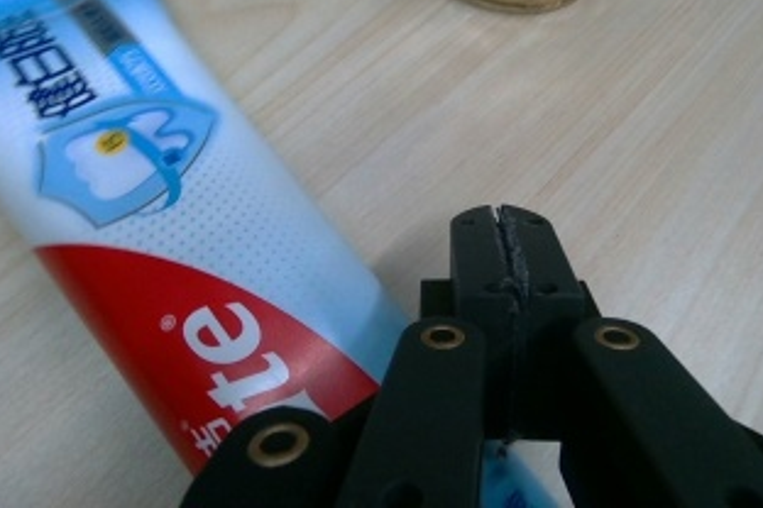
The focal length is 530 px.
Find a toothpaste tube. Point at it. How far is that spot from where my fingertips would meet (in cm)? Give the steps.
Where the fingertips would meet: pixel (495, 250), depth: about 11.4 cm
Toothpaste tube: pixel (238, 313), depth: about 8.9 cm
Forward = object depth - fingertip depth = 8.9 - 11.4 = -2.5 cm
Right of the fingertips: about -4.5 cm
Down from the fingertips: about 0.9 cm
Distance = sqrt(forward^2 + right^2 + down^2) = sqrt((-2.5)^2 + (-4.5)^2 + 0.9^2) = 5.2 cm
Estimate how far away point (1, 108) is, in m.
0.099
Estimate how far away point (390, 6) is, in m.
0.153
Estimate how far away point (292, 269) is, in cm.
9.6
